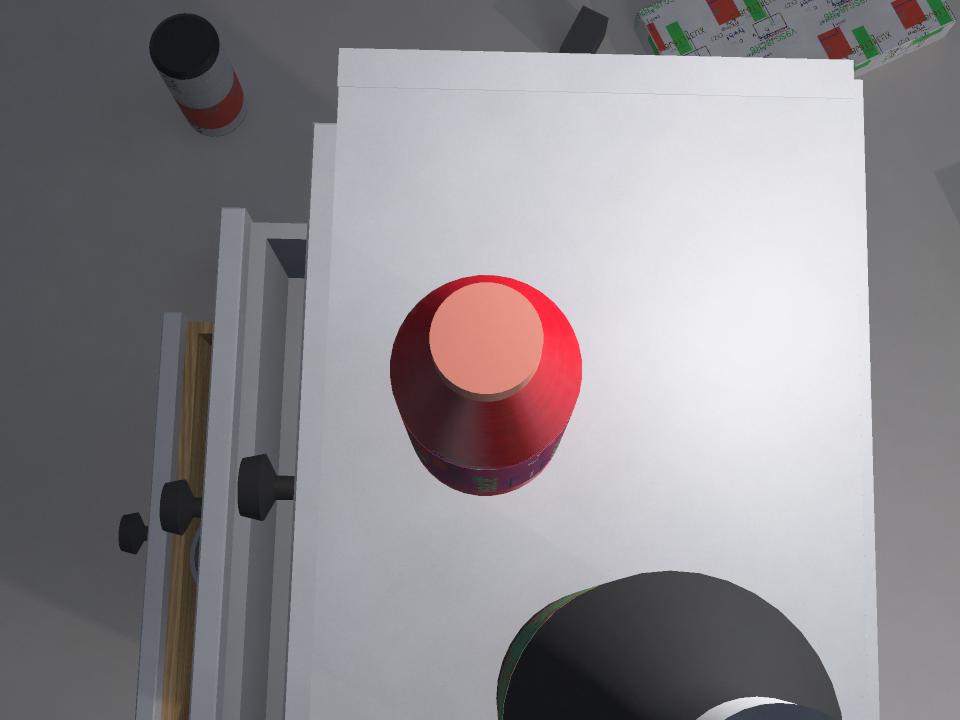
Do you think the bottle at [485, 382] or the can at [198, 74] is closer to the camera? The bottle
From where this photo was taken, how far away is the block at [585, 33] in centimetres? 116 centimetres
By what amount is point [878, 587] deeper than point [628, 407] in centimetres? 59 centimetres
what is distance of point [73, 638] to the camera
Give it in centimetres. 110 centimetres
